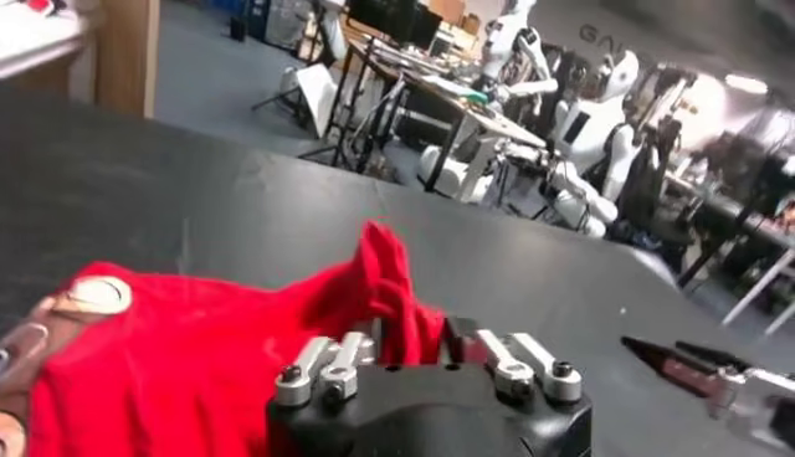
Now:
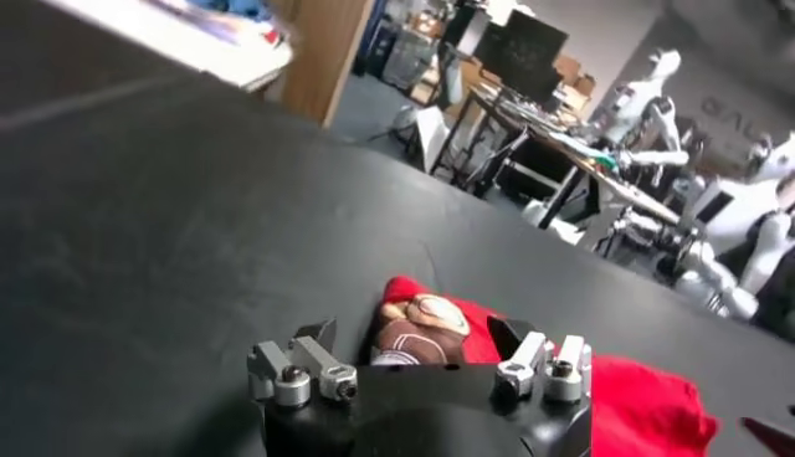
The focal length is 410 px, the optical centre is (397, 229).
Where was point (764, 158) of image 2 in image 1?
[608, 76]
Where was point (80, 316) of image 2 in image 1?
out of view
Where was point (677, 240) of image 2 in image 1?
[544, 163]
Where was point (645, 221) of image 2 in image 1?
[523, 150]
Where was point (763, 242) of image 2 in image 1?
[615, 154]
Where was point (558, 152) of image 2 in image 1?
[434, 95]
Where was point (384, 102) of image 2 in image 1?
[269, 65]
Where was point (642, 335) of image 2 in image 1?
[442, 262]
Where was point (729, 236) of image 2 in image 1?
[591, 152]
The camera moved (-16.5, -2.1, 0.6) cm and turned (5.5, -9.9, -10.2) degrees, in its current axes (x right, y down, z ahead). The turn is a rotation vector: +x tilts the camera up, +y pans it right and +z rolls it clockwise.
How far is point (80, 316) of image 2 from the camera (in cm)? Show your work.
Same point in image 1: out of view, so can't triangulate
Depth ≈ 19.5 cm
